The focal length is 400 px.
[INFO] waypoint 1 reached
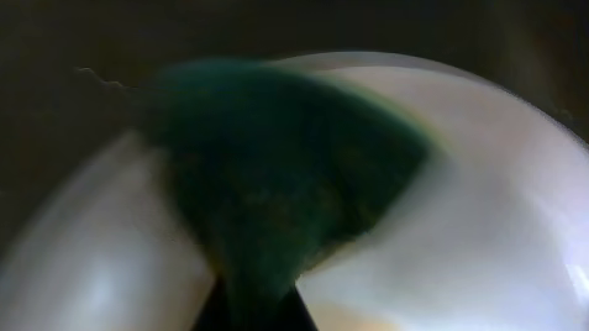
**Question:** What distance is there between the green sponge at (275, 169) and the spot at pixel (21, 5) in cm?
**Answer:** 7.8 centimetres

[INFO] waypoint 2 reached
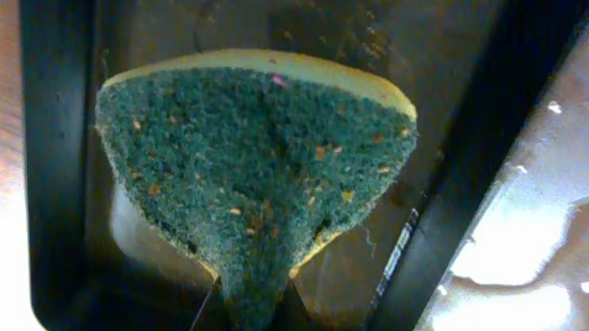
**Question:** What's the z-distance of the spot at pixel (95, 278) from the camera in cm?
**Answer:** 24.2 centimetres

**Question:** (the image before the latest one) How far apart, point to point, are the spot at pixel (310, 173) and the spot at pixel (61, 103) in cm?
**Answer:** 6.9 centimetres

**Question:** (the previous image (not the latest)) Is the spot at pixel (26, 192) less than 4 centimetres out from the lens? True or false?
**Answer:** False

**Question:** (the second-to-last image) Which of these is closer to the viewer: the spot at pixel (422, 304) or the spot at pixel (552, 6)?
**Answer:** The spot at pixel (422, 304)

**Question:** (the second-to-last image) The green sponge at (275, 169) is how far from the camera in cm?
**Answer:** 11.0 centimetres

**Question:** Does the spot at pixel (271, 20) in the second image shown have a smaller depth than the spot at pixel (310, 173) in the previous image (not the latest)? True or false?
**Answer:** False

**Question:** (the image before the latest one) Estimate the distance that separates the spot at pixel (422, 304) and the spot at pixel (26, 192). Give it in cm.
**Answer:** 11.2 centimetres

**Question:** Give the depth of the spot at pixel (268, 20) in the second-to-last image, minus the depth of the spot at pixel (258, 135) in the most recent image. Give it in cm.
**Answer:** 4.5 centimetres

